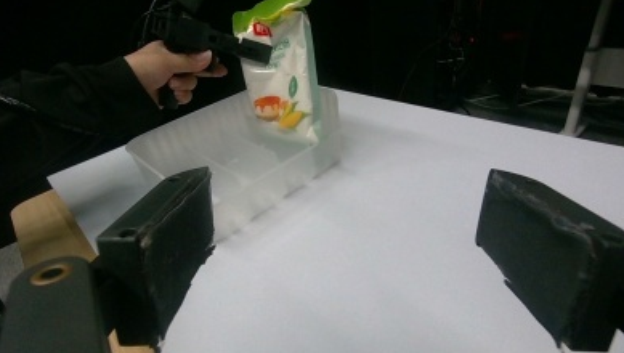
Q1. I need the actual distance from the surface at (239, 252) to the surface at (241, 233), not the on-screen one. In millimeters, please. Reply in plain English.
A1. The vector from the surface at (239, 252) to the surface at (241, 233) has a length of 28 millimeters.

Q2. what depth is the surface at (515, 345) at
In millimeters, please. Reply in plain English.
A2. Relative to the camera, the surface at (515, 345) sits at a depth of 242 millimeters.

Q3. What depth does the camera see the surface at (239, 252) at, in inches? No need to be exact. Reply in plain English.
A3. The estimated depth of the surface at (239, 252) from the camera is 14 inches.

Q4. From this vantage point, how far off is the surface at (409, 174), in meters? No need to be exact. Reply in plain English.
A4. Relative to the camera, the surface at (409, 174) sits at a depth of 0.43 meters.

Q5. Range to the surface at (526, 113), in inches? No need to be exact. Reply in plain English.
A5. Seen from the camera, the surface at (526, 113) lies at a depth of 72 inches.

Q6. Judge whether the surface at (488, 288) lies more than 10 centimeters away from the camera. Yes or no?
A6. Yes.

